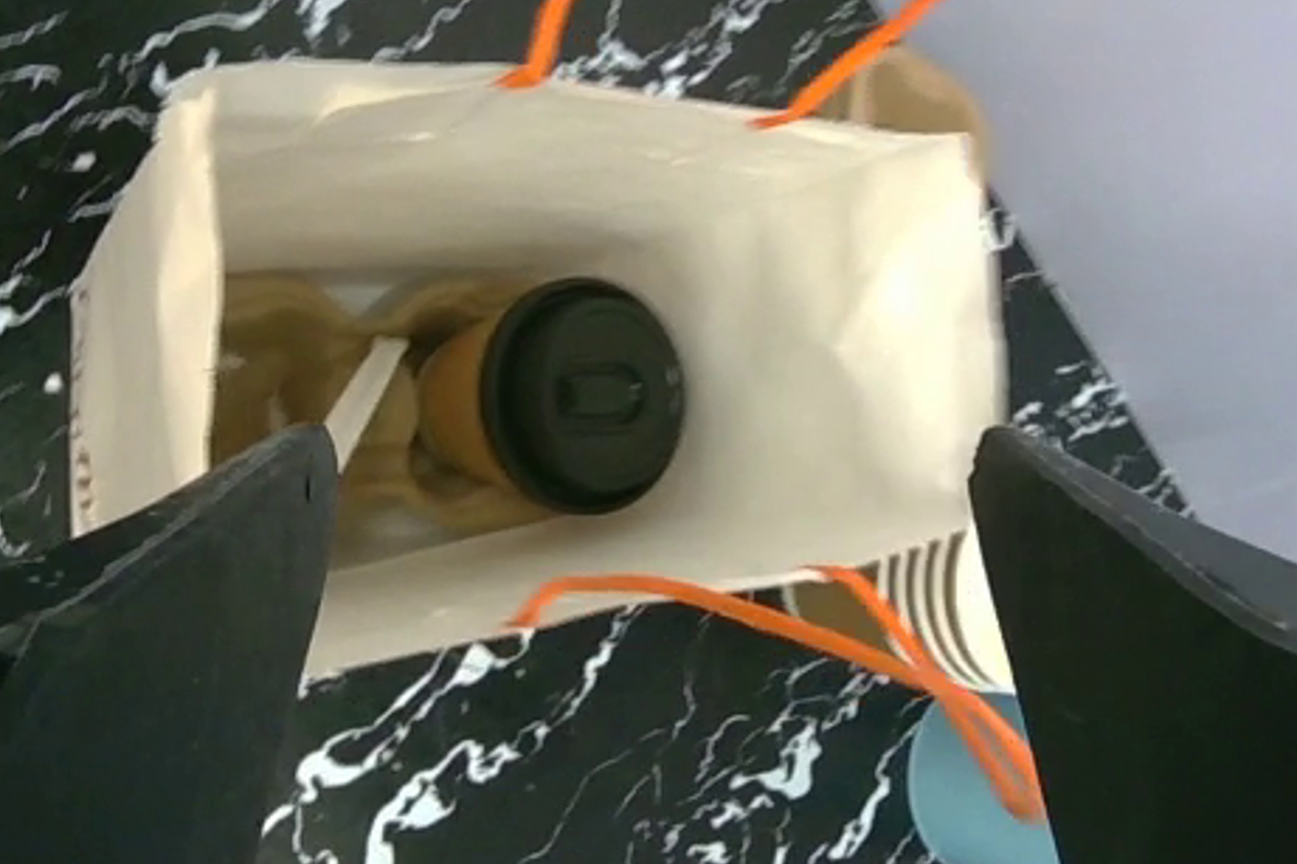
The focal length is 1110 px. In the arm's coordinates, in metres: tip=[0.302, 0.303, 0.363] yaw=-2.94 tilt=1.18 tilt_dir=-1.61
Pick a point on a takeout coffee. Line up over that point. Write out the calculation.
Takeout coffee: at (555, 395)
Spot straight below the gripper: (217, 531)
Gap right in the picture ≈ 0.091 m
Gap up in the picture ≈ 0.045 m
Picture right, in the arm's axes = (cos(yaw), sin(yaw)) = (cos(-2.94), sin(-2.94)) = (-0.980, -0.200)
Picture up, in the arm's axes = (-sin(yaw), cos(yaw)) = (0.200, -0.980)
Move = gap right · picture right + gap up · picture up = 0.091 · (-0.980, -0.200) + 0.045 · (0.200, -0.980) = (-0.080, -0.062) m
Goal = tip + move = (0.302, 0.303) + (-0.080, -0.062) = (0.222, 0.241) m
Distance to move = √((-0.080)² + (-0.062)²) = 0.101 m
Lined up before the move (within 0.02 m)? 0.101 ≥ 0.02, so no
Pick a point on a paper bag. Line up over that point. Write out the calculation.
Paper bag: at (806, 254)
Spot straight below the gripper: (217, 531)
Gap right in the picture ≈ 0.144 m
Gap up in the picture ≈ 0.085 m
Picture right, in the arm's axes = (cos(yaw), sin(yaw)) = (cos(-2.94), sin(-2.94)) = (-0.980, -0.200)
Picture up, in the arm's axes = (-sin(yaw), cos(yaw)) = (0.200, -0.980)
Move = gap right · picture right + gap up · picture up = 0.144 · (-0.980, -0.200) + 0.085 · (0.200, -0.980) = (-0.124, -0.112) m
Goal = tip + move = (0.302, 0.303) + (-0.124, -0.112) = (0.178, 0.191) m
Distance to move = √((-0.124)² + (-0.112)²) = 0.167 m
Lined up before the move (within 0.02 m)? 0.167 ≥ 0.02, so no
